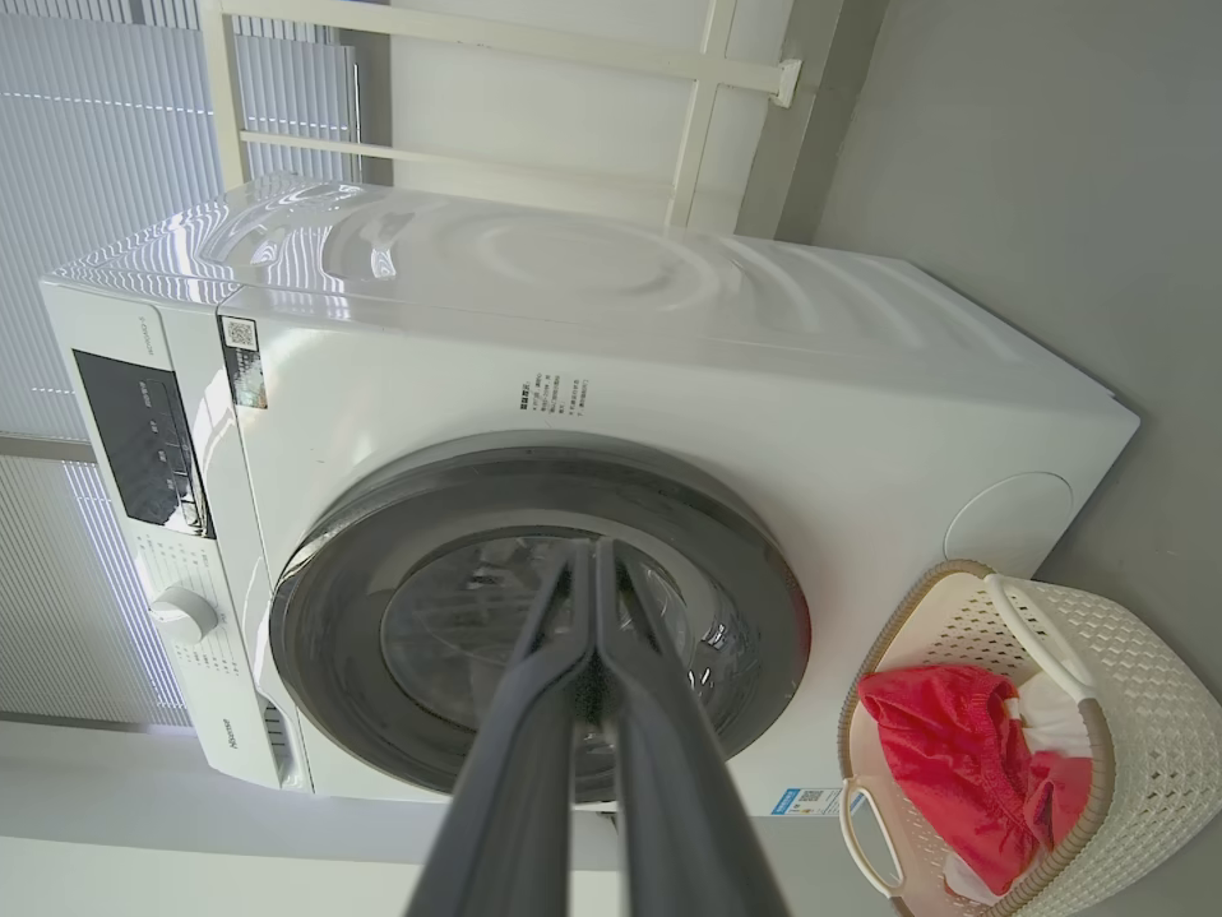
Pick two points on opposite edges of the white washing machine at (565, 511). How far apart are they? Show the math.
Actual span ≈ 76.1 cm
Edges: (102, 465), (1041, 560)
Span in the image = √((1041 − 102)² + (560 − 465)²) = 944 px
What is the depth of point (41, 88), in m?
1.093
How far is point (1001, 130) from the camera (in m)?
0.662
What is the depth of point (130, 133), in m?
1.140
